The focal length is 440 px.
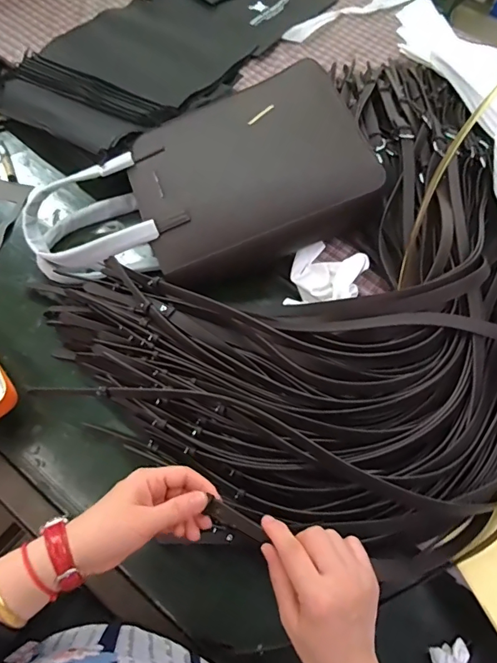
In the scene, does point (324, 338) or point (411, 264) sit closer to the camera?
point (324, 338)

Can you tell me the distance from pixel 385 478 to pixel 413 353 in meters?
0.16

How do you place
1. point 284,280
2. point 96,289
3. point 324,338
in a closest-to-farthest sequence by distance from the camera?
1. point 324,338
2. point 96,289
3. point 284,280

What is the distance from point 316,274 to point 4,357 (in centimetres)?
51.2

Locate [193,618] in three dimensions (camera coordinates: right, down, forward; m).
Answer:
(-0.068, 0.356, 0.538)

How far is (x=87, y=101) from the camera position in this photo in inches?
32.46

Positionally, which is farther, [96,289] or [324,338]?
[96,289]

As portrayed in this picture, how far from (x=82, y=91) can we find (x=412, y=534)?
909 millimetres

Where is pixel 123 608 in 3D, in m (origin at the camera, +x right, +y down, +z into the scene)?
(-0.152, 0.337, 0.532)

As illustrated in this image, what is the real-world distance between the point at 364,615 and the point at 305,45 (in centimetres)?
108.5

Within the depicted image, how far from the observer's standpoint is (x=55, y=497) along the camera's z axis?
23.75 inches

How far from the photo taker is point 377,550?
514 millimetres

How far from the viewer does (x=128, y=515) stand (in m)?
0.38

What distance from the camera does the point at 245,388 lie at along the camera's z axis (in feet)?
2.01

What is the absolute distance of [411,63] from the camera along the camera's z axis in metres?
0.97

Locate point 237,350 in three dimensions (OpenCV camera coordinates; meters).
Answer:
(-0.015, 0.029, 0.639)

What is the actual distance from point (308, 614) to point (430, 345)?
1.184 ft

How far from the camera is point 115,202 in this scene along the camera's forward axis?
80.3 centimetres

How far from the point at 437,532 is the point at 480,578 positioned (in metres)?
0.07

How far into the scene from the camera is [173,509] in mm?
387

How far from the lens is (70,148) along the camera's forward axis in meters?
0.78

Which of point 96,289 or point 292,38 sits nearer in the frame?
point 96,289

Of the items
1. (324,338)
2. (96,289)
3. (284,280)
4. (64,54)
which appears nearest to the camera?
(324,338)
